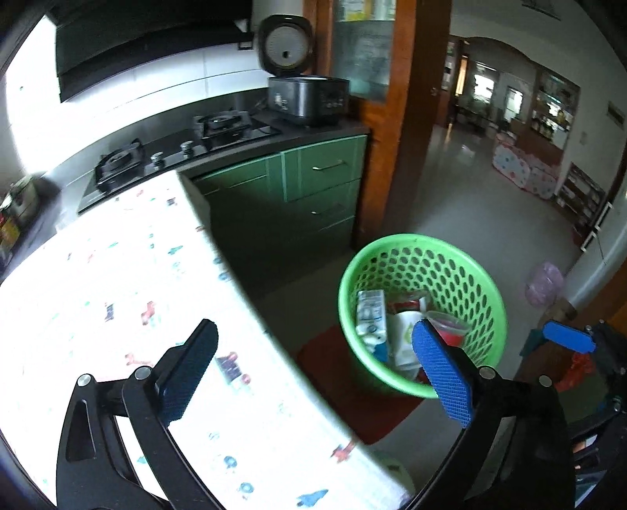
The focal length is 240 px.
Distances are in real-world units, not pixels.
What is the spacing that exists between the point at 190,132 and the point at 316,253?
0.833 metres

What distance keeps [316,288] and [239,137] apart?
80.5cm

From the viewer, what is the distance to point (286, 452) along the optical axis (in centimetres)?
16.4

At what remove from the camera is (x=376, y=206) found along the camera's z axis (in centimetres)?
111.6

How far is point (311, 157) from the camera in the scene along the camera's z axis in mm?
818

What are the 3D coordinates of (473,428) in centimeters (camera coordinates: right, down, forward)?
(4.3, 4.7, 4.2)

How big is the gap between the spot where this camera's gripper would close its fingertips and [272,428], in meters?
0.144

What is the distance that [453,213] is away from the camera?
1806 millimetres

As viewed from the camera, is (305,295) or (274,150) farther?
(305,295)

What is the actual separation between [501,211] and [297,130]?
7.473 feet

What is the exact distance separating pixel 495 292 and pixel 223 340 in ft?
1.314

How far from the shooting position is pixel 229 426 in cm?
17.7

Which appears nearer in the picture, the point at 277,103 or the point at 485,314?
the point at 485,314

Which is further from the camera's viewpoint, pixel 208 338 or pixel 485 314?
pixel 485 314

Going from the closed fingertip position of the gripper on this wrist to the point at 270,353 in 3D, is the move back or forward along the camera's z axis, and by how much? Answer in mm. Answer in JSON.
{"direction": "forward", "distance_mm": 107}

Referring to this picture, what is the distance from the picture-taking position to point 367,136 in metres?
0.948

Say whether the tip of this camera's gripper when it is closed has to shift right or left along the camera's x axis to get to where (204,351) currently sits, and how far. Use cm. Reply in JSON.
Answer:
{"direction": "left", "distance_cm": 4.9}

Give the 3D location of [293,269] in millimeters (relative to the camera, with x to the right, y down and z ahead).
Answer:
(-110, 78, 1182)

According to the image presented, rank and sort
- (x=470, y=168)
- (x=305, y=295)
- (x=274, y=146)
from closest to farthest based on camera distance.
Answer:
(x=274, y=146) → (x=305, y=295) → (x=470, y=168)

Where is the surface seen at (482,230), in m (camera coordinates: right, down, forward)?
(1.393, -0.191, 1.669)

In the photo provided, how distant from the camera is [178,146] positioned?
0.714m

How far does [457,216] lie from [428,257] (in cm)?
172.5

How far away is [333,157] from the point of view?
87.8cm

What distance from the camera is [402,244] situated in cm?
39.7

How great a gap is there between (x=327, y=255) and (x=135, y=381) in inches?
48.59

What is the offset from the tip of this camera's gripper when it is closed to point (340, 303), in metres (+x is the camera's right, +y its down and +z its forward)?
(0.032, 0.029, 0.174)

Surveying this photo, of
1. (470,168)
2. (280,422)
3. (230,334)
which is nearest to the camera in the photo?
(280,422)
